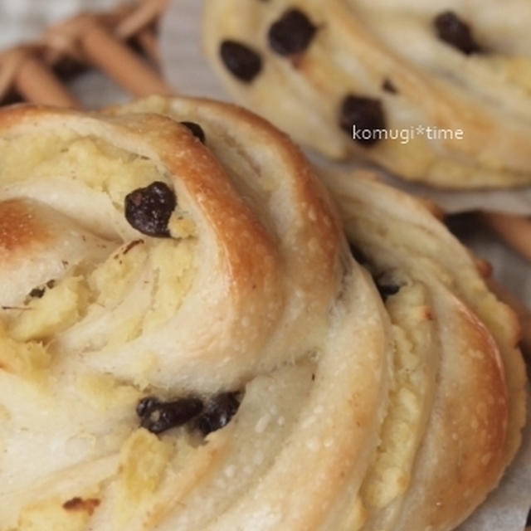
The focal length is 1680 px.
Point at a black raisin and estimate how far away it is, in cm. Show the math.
Location: (167, 413)
Endpoints: (139, 416), (202, 407)
Size in the image = sqrt((202 - 139)^2 + (416 - 407)^2) = 64 px
Actual size: about 1.0 cm
Distance from the camera = focal length * actual size / size in the image = 1680 * 1.0 / 64 = 26.2 cm
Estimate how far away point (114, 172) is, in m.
0.288
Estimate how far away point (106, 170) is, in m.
0.288
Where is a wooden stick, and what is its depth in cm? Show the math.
Location: (121, 62)
Endpoints: (85, 33), (169, 94)
Size in the image = sqrt((169 - 85)^2 + (94 - 33)^2) = 104 px
Actual size: about 2.5 cm
Distance from the camera = focal length * actual size / size in the image = 1680 * 2.5 / 104 = 40.4 cm
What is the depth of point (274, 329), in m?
0.278
